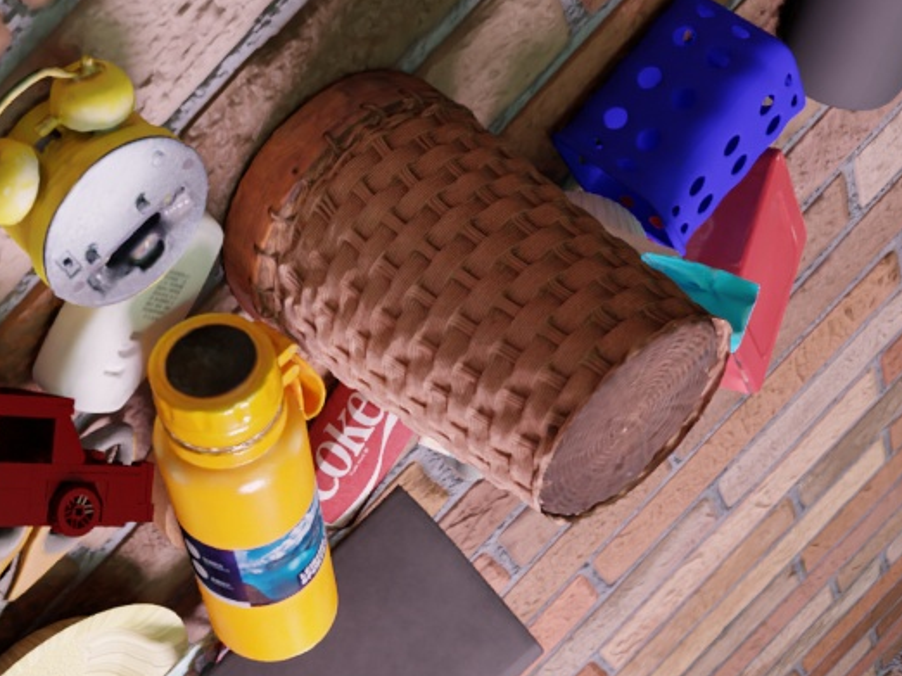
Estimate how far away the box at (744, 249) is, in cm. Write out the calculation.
Edges: (784, 154), (722, 382)
Actual span parallel to the image plane ≈ 15.3 cm
Span in the image = √((784 − 722)² + (382 − 154)²) = 236 px
Focal length ≈ 1590 px
Depth = focal length × actual span / span in the image = 1590 × 15.3 / 236 = 103.1 cm
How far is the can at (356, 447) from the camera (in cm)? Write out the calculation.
Edges: (399, 419), (322, 517)
Actual span parallel to the image plane ≈ 7.4 cm
Span in the image = √((399 − 322)² + (517 − 419)²) = 125 px
Depth = focal length × actual span / span in the image = 1590 × 7.4 / 125 = 94.1 cm
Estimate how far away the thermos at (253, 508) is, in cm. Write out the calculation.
Edges: (232, 314), (254, 659)
Actual span parallel to the image plane ≈ 18.0 cm
Span in the image = √((254 − 232)² + (659 − 314)²) = 346 px
Depth = focal length × actual span / span in the image = 1590 × 18.0 / 346 = 82.7 cm
